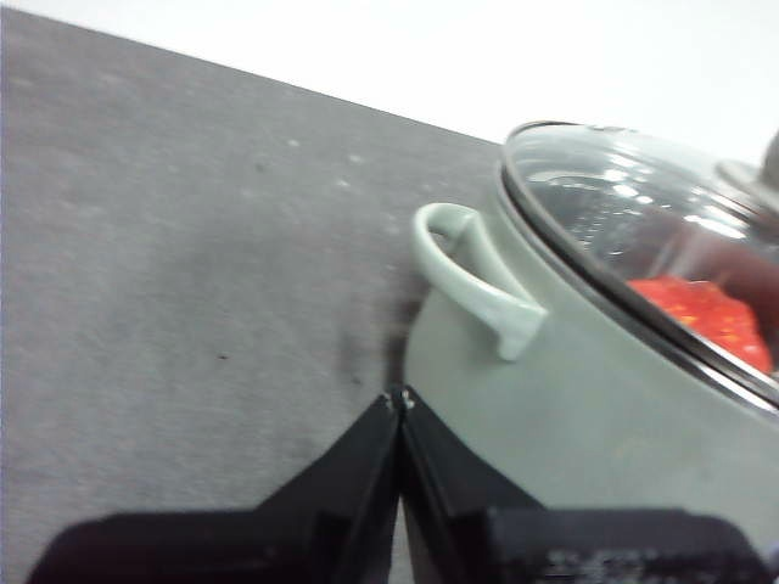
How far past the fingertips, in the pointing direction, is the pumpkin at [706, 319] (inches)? Approx. 4.4 inches.
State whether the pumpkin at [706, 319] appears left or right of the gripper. Right.
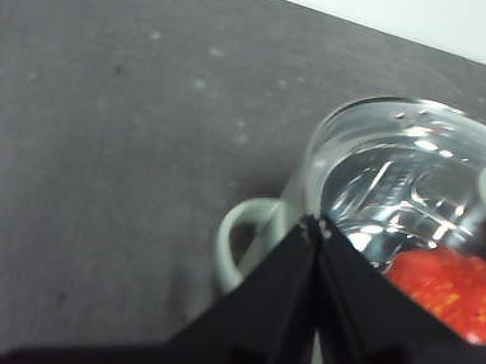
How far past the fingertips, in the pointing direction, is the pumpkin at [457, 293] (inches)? Approx. 5.7 inches.
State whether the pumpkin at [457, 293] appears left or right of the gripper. Right.
